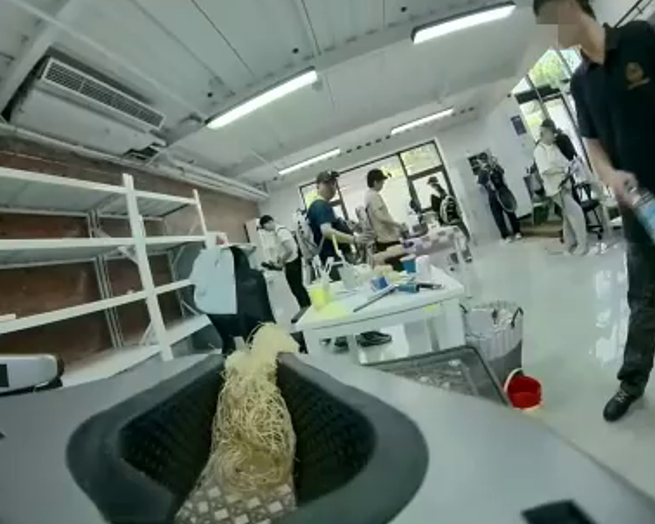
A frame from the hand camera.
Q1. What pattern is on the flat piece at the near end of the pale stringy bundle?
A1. It has a checkered pattern of light and darker squares.

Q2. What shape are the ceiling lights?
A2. They are long, narrow, straight strips.

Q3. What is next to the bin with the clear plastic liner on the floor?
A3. A red bucket is on the floor next to the bin.

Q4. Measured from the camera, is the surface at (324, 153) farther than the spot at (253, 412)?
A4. yes

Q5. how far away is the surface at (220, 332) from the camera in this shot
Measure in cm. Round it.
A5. 150

